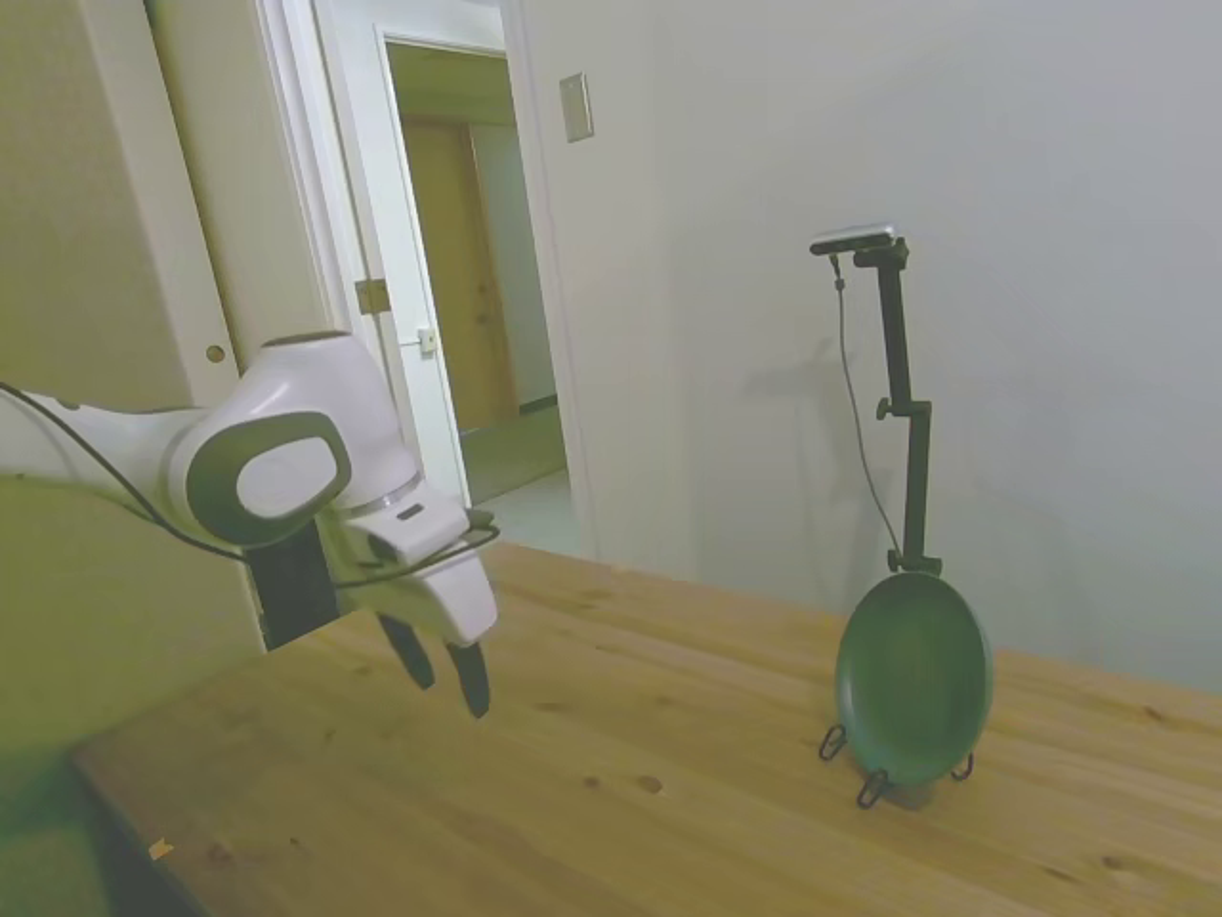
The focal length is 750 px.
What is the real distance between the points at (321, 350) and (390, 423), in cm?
7.5
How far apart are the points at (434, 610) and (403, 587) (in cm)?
4.0
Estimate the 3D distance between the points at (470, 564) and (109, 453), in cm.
27.0
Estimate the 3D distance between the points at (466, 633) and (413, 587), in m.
0.067
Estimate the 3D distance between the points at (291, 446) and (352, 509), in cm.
8.7
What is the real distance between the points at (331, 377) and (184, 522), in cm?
14.4
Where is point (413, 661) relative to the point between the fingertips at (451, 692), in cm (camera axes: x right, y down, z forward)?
-3.9, -2.5, 1.4
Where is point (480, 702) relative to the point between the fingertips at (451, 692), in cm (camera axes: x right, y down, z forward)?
3.3, -0.3, -3.7
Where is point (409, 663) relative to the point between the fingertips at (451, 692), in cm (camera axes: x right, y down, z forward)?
-4.2, -2.4, 1.1
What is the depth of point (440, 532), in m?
0.573
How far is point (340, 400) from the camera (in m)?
0.554
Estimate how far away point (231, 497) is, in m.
0.491
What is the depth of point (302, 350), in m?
0.543
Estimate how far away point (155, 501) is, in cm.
54.1
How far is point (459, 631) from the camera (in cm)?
58.1
